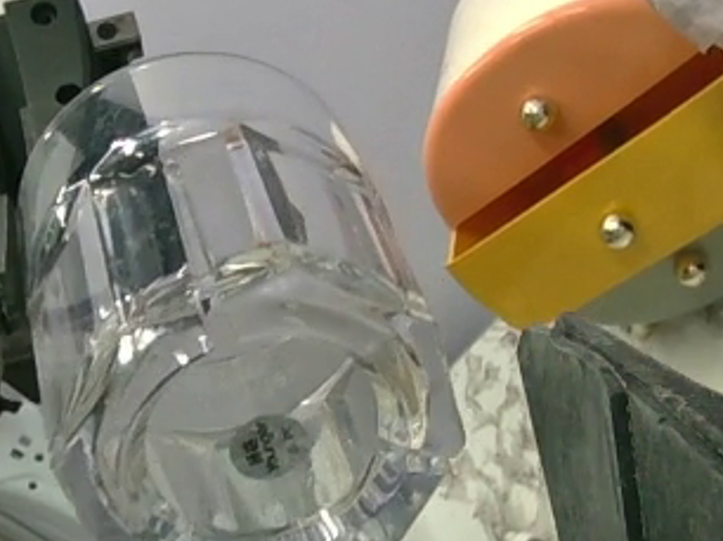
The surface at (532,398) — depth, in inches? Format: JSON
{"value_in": 5.8}
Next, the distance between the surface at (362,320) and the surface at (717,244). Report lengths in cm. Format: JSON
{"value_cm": 50.3}
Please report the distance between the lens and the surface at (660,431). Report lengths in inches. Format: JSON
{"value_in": 3.9}
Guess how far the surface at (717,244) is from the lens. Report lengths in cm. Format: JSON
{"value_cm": 59.1}
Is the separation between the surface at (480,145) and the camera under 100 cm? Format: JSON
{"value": true}
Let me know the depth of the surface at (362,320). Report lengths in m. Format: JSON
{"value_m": 0.139}
